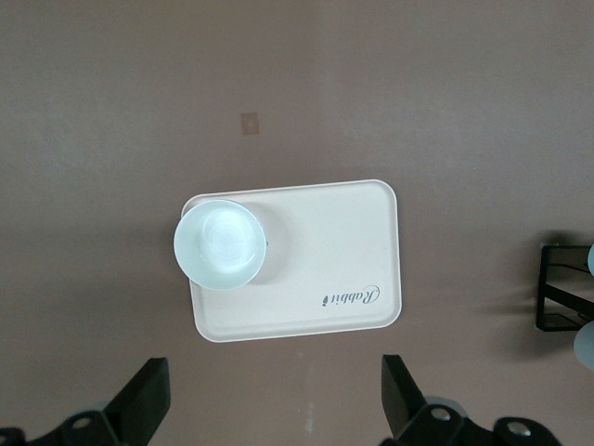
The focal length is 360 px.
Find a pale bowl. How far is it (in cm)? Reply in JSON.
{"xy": [221, 244], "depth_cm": 50.4}
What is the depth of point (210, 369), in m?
0.547
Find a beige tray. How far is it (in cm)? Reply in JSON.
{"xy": [334, 242], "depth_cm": 52.4}
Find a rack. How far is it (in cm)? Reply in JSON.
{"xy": [557, 297], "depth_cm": 50.1}
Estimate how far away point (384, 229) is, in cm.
52.2
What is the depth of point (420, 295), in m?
0.540
